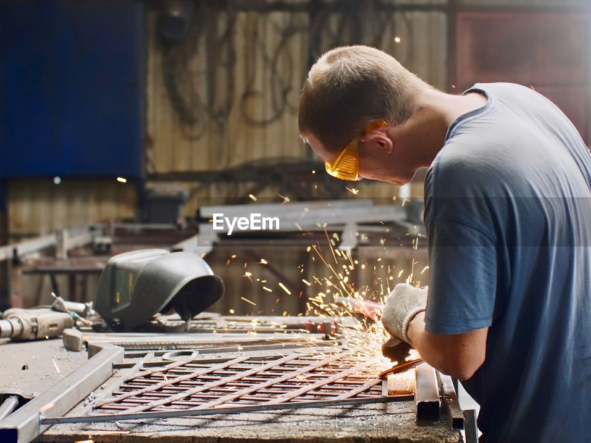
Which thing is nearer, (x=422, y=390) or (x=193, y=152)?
(x=422, y=390)

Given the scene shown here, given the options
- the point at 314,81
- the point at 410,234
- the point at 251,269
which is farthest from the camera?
the point at 251,269

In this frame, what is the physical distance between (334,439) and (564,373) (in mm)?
467

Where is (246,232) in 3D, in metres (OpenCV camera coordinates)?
(-0.41, 0.09, 6.29)

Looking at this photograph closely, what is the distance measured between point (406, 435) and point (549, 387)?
1.02ft

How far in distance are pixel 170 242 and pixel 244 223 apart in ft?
2.49

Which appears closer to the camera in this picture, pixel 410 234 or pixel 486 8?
pixel 410 234

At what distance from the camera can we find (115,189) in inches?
326

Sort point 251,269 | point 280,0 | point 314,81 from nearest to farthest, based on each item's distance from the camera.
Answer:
point 314,81, point 251,269, point 280,0

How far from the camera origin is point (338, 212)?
6.79 metres

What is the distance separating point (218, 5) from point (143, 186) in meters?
2.18

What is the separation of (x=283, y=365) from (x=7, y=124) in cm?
689

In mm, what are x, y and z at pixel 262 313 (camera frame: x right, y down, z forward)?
(-320, 889, 7105)

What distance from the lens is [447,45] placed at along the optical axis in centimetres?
820

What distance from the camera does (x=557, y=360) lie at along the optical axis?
1.33 meters

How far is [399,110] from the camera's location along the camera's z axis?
57.8 inches

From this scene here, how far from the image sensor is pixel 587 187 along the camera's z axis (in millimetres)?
1427

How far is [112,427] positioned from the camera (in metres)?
1.56

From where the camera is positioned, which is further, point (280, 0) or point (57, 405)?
point (280, 0)

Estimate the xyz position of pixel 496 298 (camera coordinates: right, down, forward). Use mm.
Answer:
(372, 142, 1351)

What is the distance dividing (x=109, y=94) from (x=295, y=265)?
329 centimetres

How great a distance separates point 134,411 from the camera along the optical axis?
1.65m

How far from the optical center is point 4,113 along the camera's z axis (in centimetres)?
812
